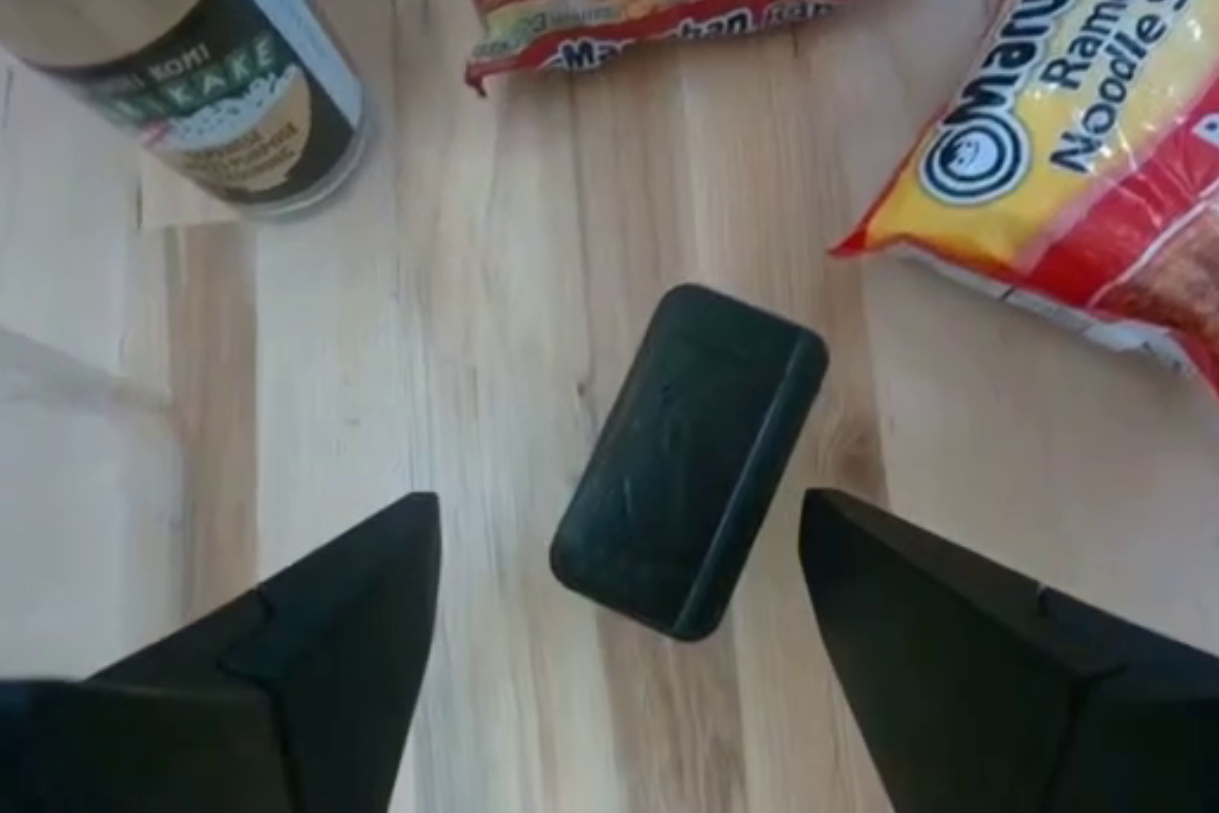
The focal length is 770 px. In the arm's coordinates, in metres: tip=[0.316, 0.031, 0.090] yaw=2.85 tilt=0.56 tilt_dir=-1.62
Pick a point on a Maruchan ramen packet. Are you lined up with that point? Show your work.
Maruchan ramen packet: at (1106, 191)
Where the gripper would land: (641, 529)
Gap right in the image ≈ 0.102 m
Gap up in the image ≈ 0.072 m
Image right, in the arm's axes = (cos(yaw), sin(yaw)) = (cos(2.85), sin(2.85)) = (-0.958, 0.287)
Image up, in the arm's axes = (-sin(yaw), cos(yaw)) = (-0.287, -0.958)
Move = gap right × image right + gap up × image up = 0.102 × (-0.958, 0.287) + 0.072 × (-0.287, -0.958) = (-0.118, -0.040) m
New position = tip + move = (0.316, 0.031) + (-0.118, -0.040) = (0.198, -0.009) m
Distance to move = √((-0.118)² + (-0.040)²) = 0.125 m
Lined up (within 0.02 m)? 0.125 ≥ 0.02, so no
